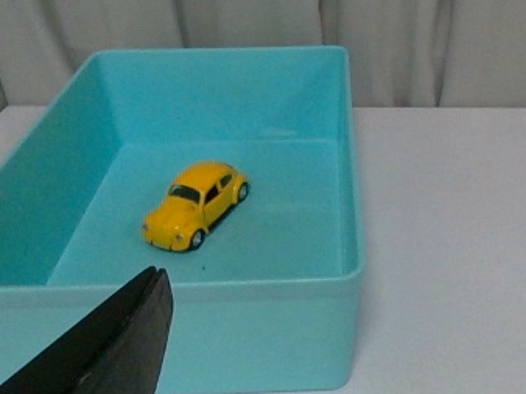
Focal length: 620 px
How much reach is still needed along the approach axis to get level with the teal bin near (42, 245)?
10.7 inches or so.
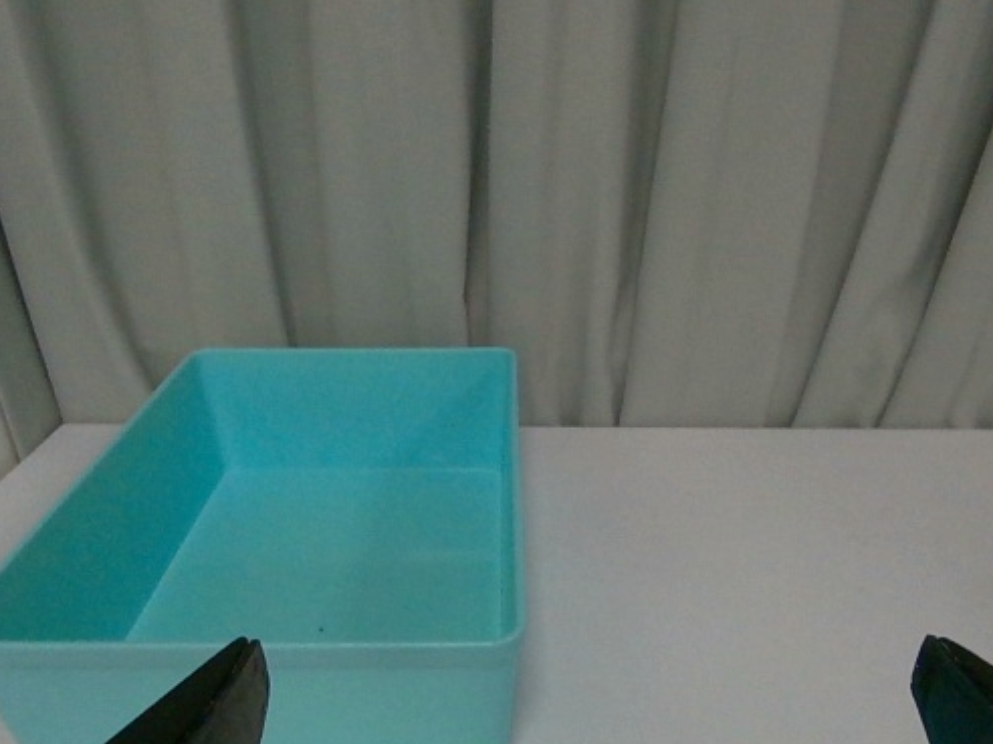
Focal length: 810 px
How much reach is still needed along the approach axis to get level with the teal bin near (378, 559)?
14.0 inches or so.
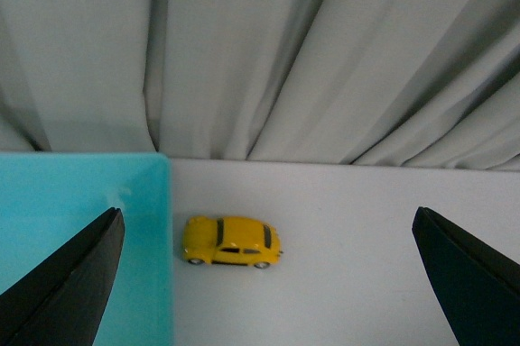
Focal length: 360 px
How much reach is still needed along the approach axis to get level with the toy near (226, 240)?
7.0 inches or so.
